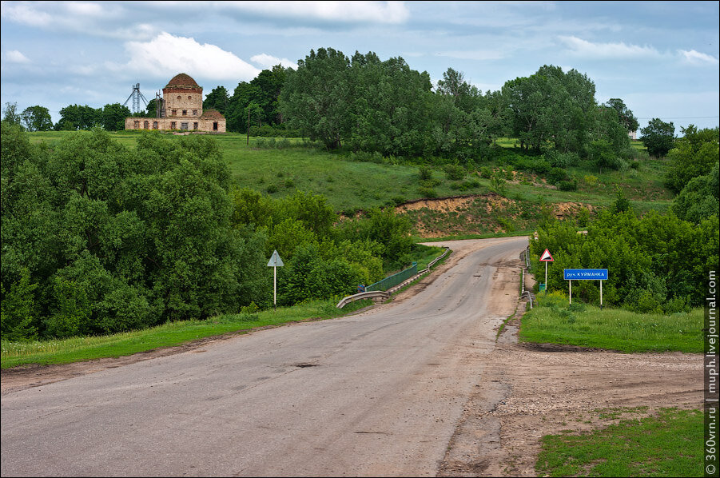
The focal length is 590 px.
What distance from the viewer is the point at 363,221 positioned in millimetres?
61875

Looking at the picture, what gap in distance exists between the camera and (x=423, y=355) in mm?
19047

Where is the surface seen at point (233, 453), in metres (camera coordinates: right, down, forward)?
(-2.00, 3.40, 9.29)

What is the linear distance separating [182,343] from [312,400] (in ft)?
30.7

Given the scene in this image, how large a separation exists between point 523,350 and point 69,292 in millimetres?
21664

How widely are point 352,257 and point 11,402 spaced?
114 ft

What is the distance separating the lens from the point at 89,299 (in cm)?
2919

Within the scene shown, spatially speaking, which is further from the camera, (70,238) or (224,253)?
(224,253)

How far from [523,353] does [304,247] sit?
21070 millimetres

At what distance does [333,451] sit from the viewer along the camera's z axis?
9.59 meters

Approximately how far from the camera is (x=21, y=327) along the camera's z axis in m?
27.8

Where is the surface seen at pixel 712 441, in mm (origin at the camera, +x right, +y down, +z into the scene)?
(5898, 3390, 9812)

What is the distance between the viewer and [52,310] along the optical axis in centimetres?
2934

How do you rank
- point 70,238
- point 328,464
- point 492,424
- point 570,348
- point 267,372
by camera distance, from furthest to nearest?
1. point 70,238
2. point 570,348
3. point 267,372
4. point 492,424
5. point 328,464

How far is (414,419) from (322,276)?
24.2 metres

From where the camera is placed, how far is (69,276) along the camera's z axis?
29.0 m

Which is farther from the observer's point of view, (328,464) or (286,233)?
(286,233)

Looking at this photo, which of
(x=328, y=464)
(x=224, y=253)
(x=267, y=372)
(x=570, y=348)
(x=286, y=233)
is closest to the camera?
(x=328, y=464)

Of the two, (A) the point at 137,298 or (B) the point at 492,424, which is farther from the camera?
(A) the point at 137,298

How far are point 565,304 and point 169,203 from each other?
22692mm

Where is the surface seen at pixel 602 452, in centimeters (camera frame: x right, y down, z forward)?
(402, 352, 970)

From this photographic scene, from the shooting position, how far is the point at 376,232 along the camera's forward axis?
2224 inches

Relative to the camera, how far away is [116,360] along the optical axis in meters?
17.4
